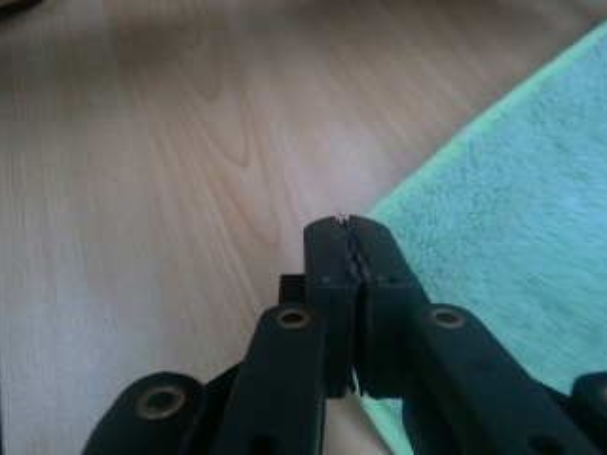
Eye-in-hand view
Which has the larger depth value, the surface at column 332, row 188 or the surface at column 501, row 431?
The surface at column 332, row 188
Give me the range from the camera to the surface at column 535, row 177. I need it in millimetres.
Approximately 163 mm
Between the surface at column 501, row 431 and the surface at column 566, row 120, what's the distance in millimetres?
Approximately 170 mm
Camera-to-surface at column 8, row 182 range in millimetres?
Approximately 169 mm
